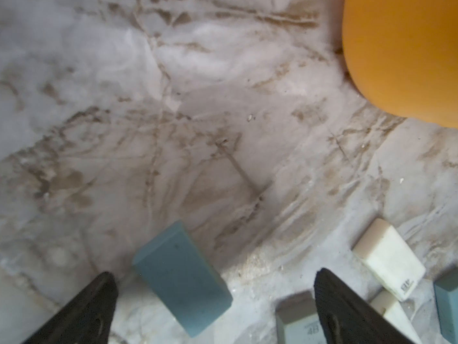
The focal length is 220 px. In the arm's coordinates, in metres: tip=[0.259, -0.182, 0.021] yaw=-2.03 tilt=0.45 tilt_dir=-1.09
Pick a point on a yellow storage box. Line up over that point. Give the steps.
Yellow storage box: pixel (446, 39)
Going straight down, the gripper lands at: (214, 278)
Offset right in the image ≈ 0.062 m
Offset up in the image ≈ 0.085 m
Image right, in the arm's axes = (cos(yaw), sin(yaw)) = (cos(-2.03), sin(-2.03)) = (-0.443, -0.896)
Image up, in the arm's axes = (-sin(yaw), cos(yaw)) = (0.896, -0.443)
Move = offset right × image right + offset up × image up = 0.062 × (-0.443, -0.896) + 0.085 × (0.896, -0.443) = (0.049, -0.093) m
New position = tip + move = (0.259, -0.182) + (0.049, -0.093) = (0.308, -0.275) m
Distance to move = √(0.049² + (-0.093)²) = 0.105 m
Lined up already (within 0.02 m)? 0.105 ≥ 0.02, so no
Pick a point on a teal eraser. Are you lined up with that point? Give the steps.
Teal eraser: pixel (181, 275)
Going straight down, the gripper lands at: (214, 278)
Offset right in the image ≈ -0.015 m
Offset up in the image ≈ 0.003 m
Image right, in the arm's axes = (cos(yaw), sin(yaw)) = (cos(-2.03), sin(-2.03)) = (-0.443, -0.896)
Image up, in the arm's axes = (-sin(yaw), cos(yaw)) = (0.896, -0.443)
Move = offset right × image right + offset up × image up = -0.015 × (-0.443, -0.896) + 0.003 × (0.896, -0.443) = (0.009, 0.012) m
New position = tip + move = (0.259, -0.182) + (0.009, 0.012) = (0.268, -0.170) m
Distance to move = √(0.009² + 0.012²) = 0.015 m
Lined up (within 0.02 m)? 0.015 < 0.02, so yes
